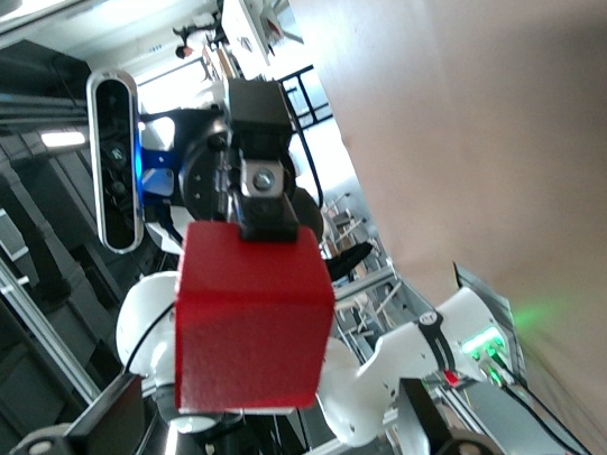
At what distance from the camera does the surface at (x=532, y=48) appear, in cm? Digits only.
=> 46.3
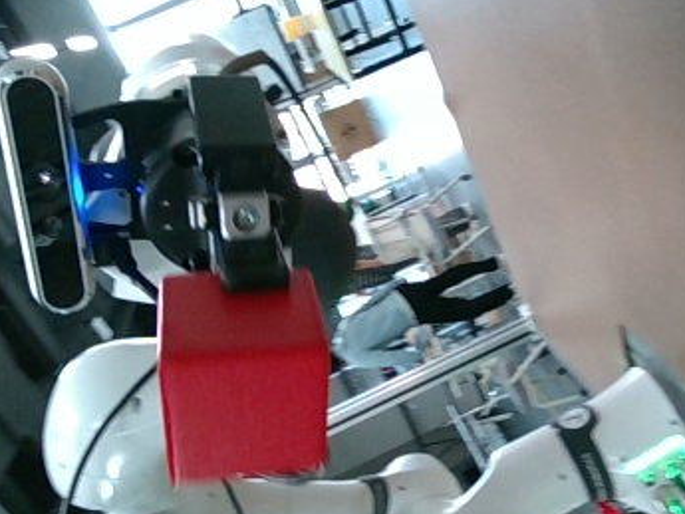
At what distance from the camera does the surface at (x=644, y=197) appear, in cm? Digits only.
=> 73.6
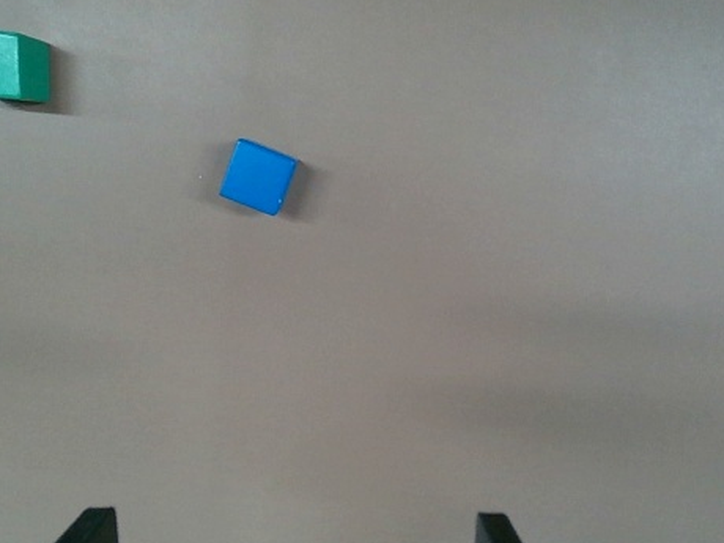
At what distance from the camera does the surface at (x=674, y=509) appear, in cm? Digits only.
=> 62.7
